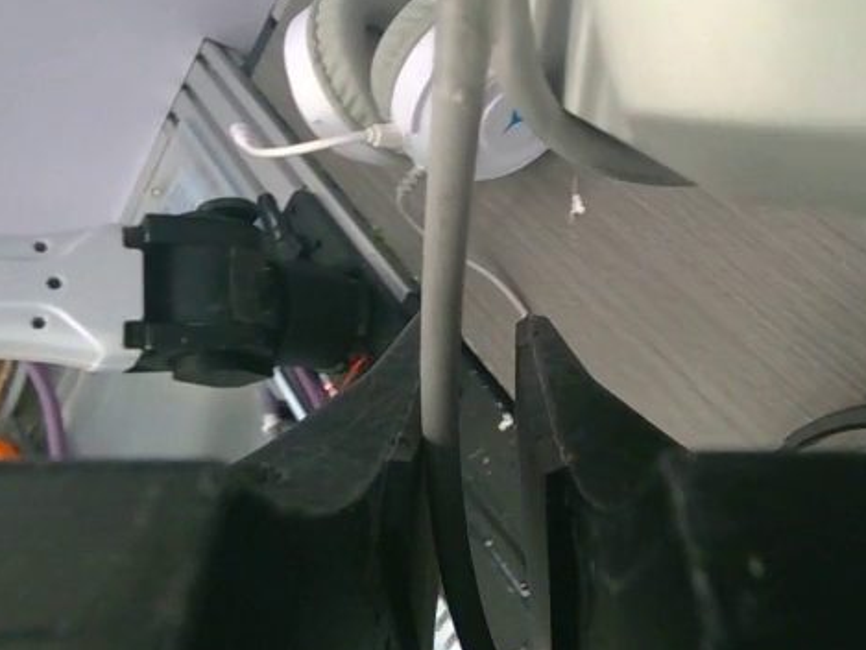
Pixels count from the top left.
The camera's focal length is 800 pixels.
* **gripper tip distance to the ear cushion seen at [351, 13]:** 0.290 meters
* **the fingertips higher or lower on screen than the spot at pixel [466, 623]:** higher
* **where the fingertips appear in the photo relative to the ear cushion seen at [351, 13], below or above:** below
